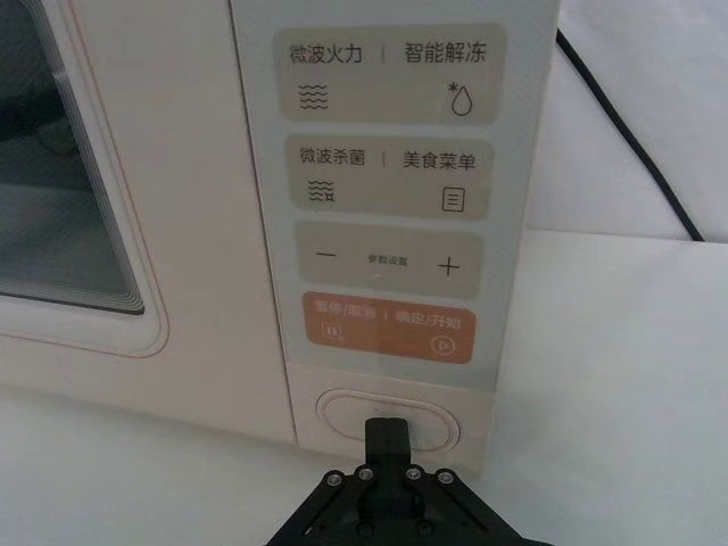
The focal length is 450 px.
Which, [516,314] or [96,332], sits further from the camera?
[516,314]

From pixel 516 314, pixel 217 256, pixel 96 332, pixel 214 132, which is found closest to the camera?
pixel 214 132

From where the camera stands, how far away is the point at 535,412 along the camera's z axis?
0.236 meters

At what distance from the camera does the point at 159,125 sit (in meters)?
0.138

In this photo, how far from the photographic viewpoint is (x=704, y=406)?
0.235 metres

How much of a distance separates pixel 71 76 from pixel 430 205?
11.9cm

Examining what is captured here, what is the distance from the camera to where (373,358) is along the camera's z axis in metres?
0.163

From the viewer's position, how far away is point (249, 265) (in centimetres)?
15.6

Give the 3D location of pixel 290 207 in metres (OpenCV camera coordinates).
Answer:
(-0.024, -0.023, 0.140)

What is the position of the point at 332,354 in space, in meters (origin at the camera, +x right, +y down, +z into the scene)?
(-0.013, 0.028, 0.167)

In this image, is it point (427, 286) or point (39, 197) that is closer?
point (427, 286)

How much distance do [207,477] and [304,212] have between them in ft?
0.467

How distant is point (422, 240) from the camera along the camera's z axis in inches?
5.28

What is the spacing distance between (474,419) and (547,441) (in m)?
0.077

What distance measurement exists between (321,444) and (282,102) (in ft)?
0.465

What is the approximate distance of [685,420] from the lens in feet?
0.747

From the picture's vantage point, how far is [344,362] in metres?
0.167

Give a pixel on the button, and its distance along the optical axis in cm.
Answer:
(427, 428), 17.5 cm
